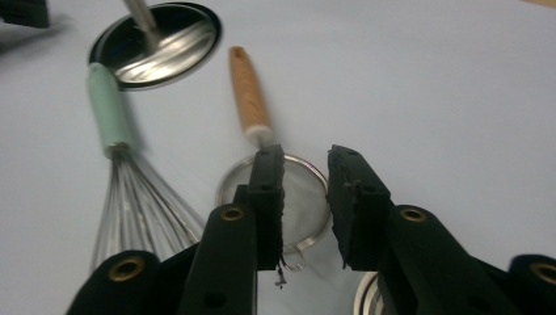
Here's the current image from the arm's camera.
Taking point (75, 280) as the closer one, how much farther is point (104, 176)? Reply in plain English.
Relative to point (75, 280), point (104, 176) is further back by 4.1 cm.

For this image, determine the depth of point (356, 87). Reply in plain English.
By my estimate, point (356, 87) is 24.9 cm from the camera.

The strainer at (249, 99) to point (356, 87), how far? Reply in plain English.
A string stretched from the strainer at (249, 99) to point (356, 87) would measure 9.6 cm.

